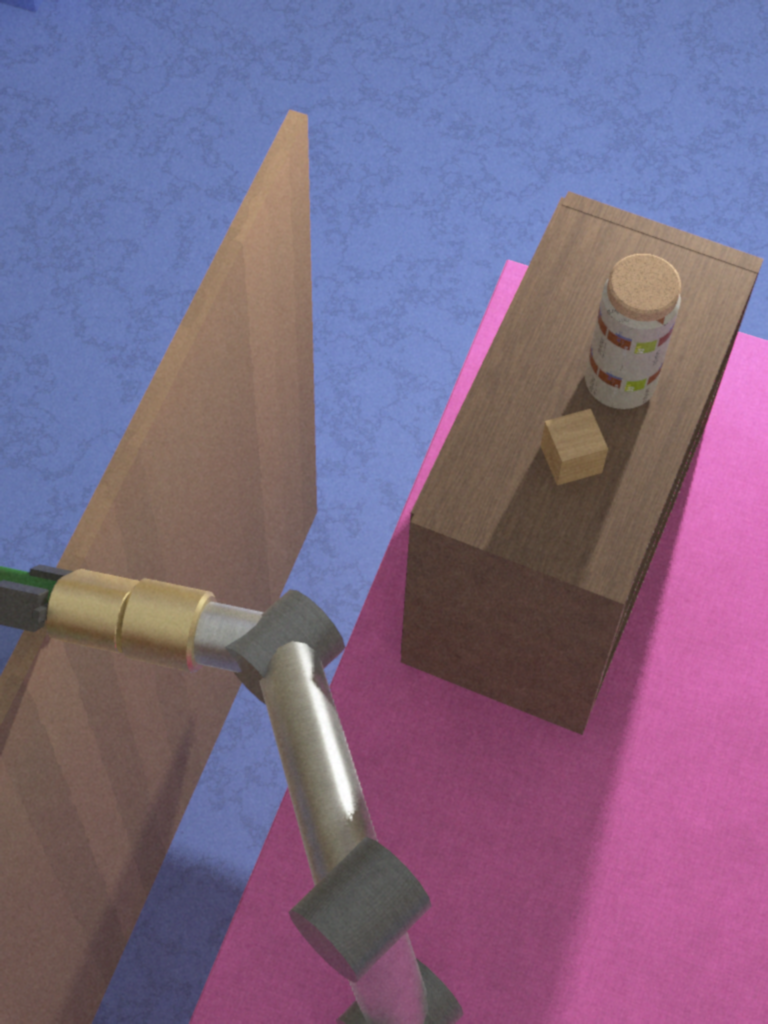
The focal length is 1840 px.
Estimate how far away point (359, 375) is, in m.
2.76
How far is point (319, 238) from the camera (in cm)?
287.8
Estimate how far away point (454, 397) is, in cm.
187.1
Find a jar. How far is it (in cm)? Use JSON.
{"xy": [633, 331], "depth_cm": 142.8}
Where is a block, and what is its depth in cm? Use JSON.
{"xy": [574, 446], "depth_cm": 147.2}
